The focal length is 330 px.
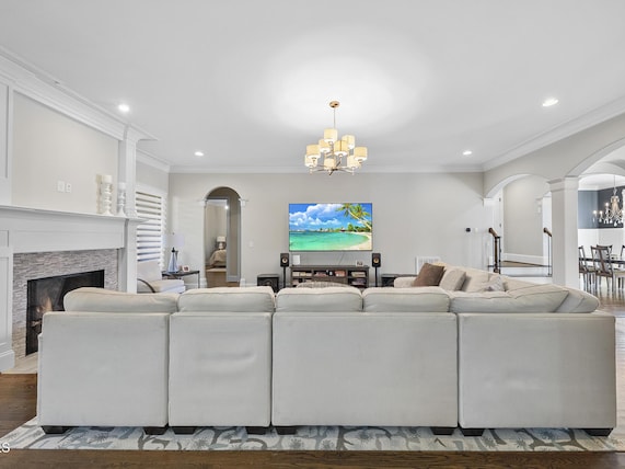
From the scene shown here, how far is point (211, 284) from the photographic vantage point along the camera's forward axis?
26.6 ft

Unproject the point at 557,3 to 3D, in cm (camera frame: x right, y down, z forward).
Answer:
(165, -154, 215)

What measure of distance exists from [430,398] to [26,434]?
2.39m

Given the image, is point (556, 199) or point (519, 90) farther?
point (556, 199)

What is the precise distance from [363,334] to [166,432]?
4.35 ft

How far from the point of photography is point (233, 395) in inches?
76.1

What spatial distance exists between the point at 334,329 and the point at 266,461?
76 centimetres

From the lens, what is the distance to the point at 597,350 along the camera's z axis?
1.85 metres

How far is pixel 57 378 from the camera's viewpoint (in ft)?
6.48

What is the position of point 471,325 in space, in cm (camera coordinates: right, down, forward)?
(93, 53, 189)

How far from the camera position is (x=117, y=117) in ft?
14.2

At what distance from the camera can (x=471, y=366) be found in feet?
6.17

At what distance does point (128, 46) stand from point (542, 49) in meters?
3.41

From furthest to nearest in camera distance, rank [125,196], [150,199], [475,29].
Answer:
1. [150,199]
2. [125,196]
3. [475,29]

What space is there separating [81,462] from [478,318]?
7.50 feet

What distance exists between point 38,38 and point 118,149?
2.07 metres

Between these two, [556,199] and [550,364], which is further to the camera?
[556,199]

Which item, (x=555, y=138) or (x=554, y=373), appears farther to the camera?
(x=555, y=138)

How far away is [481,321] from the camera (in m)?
1.89

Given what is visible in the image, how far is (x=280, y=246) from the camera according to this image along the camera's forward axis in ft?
23.4

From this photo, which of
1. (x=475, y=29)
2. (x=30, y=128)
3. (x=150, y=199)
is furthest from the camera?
(x=150, y=199)

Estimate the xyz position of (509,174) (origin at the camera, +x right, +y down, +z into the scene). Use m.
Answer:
(3.64, -1.10, 5.96)

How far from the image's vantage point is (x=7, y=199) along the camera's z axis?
303cm
